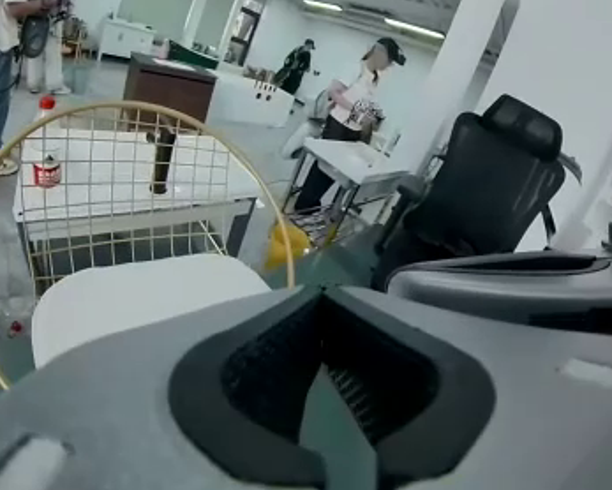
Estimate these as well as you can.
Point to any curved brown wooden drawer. I can't see the curved brown wooden drawer here.
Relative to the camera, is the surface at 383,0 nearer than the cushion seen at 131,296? No.
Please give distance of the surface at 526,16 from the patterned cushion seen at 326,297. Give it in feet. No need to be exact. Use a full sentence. I can't answer that: there isn't a patterned cushion in the photo.
